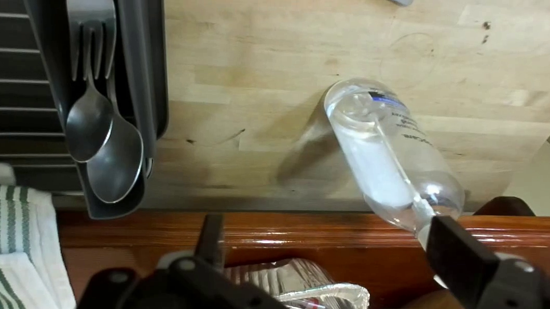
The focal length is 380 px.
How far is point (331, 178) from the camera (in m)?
0.56
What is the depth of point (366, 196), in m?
0.38
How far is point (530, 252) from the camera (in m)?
0.46
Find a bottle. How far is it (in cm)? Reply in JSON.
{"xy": [409, 186], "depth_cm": 35.3}
